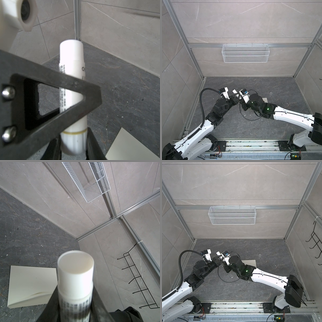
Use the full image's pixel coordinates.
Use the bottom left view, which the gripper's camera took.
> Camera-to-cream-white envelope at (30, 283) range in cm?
32.9
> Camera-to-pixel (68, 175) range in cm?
45.0
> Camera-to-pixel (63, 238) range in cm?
68.7
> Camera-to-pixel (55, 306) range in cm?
7.1
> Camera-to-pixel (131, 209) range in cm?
80.2
